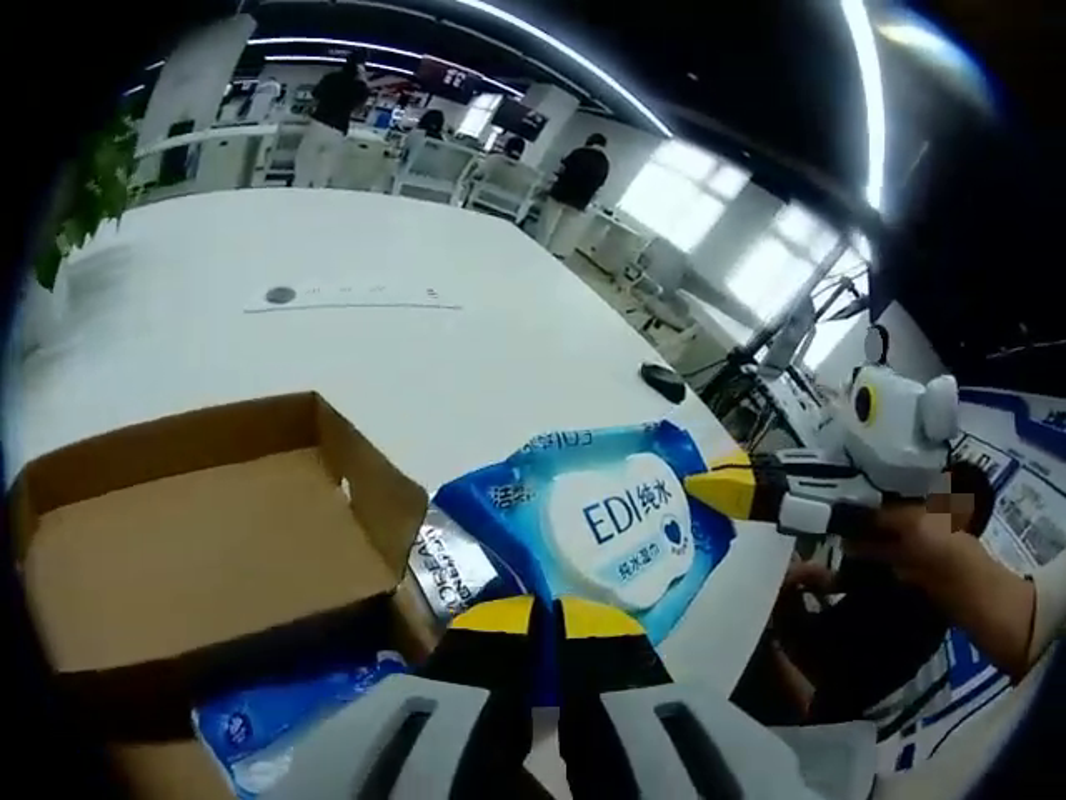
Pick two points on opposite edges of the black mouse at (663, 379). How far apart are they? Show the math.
True size ≈ 9.4 cm
Endpoints: (642, 364), (684, 395)
Size in pixels = √((684 − 642)² + (395 − 364)²) = 52 px
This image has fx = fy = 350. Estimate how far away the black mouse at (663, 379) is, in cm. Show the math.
Distance from the camera = focal length × true size / size in pixels = 350 × 9.4 / 52 = 63.3 cm
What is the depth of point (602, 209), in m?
3.89
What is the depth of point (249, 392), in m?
0.21
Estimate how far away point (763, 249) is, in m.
3.24
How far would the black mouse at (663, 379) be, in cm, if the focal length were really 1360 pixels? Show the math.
Distance from the camera = focal length × true size / size in pixels = 1360 × 9.4 / 52 = 245.8 cm
